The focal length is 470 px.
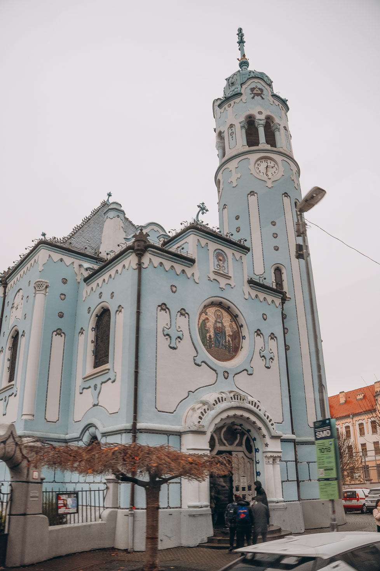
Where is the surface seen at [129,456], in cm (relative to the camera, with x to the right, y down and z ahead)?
(-130, 367, 1019)

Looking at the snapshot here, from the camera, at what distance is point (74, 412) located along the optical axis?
18.4 metres

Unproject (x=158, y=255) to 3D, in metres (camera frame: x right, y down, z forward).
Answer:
(-1.17, -1.11, 17.69)

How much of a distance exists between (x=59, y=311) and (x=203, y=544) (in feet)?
34.7

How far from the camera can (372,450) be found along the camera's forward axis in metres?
50.9

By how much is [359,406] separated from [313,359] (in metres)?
42.5

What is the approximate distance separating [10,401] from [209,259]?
10.2 metres

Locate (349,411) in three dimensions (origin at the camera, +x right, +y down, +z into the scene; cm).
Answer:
(2066, 1636, 6150)

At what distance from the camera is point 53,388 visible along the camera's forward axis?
61.6ft

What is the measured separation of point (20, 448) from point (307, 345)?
15.0 meters

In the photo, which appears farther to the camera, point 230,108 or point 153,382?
point 230,108

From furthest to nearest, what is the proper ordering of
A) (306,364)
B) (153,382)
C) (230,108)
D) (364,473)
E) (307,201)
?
(364,473) → (230,108) → (306,364) → (153,382) → (307,201)

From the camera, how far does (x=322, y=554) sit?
505 cm

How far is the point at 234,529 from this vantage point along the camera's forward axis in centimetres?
1367

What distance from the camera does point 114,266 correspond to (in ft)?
60.0

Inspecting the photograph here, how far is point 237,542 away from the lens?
1342 cm

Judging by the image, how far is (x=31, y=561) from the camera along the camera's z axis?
11359 mm

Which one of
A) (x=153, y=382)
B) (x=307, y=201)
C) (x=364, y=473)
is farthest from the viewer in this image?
(x=364, y=473)

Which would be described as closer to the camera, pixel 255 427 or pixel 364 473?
pixel 255 427

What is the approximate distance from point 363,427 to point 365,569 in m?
58.1

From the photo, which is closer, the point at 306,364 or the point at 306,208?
the point at 306,208

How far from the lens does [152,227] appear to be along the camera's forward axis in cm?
2550

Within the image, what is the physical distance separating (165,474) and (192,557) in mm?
3987
